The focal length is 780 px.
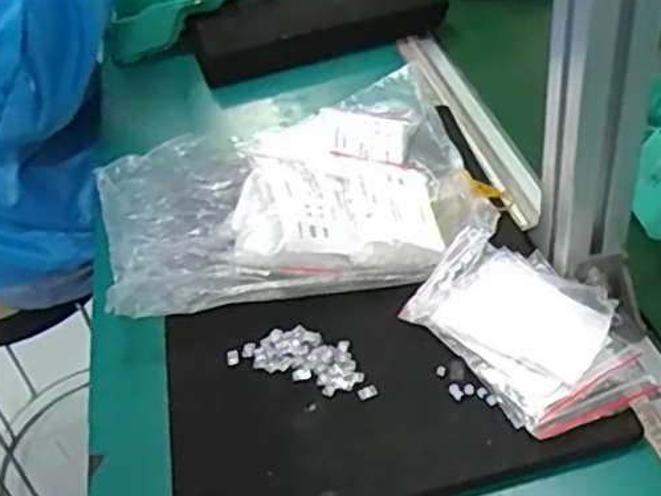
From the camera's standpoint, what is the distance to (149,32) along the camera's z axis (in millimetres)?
851

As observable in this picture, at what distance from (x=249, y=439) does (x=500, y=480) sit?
0.463ft

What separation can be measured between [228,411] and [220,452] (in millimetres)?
28

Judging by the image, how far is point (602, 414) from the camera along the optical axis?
0.404 m

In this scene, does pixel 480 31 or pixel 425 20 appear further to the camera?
pixel 480 31

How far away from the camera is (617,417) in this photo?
15.87 inches

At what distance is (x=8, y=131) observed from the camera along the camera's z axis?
2.423 feet

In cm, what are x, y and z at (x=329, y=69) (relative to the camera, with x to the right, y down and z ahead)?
(-0.1, -17.8, 78.5)

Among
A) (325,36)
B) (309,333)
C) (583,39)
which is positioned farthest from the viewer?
(325,36)

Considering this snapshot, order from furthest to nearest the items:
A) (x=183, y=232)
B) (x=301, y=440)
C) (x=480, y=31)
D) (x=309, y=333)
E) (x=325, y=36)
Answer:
(x=480, y=31) → (x=325, y=36) → (x=183, y=232) → (x=309, y=333) → (x=301, y=440)

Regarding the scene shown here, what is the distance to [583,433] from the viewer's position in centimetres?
40.0

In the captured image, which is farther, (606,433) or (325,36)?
(325,36)

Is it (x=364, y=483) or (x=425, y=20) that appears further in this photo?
(x=425, y=20)

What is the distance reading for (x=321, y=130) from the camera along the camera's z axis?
0.596 meters

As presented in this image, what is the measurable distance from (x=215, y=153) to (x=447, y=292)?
0.842 feet

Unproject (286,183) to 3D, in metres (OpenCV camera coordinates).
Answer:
(-0.029, -0.043, 0.525)

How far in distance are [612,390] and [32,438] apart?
1296 mm

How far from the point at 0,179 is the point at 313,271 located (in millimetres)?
494

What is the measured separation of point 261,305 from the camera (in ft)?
1.629

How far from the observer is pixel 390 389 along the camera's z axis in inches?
17.62

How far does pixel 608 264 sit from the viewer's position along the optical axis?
1.537ft

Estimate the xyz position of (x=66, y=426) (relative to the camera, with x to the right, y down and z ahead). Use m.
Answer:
(-0.492, 0.334, 1.476)

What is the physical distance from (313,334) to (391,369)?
5.6 cm
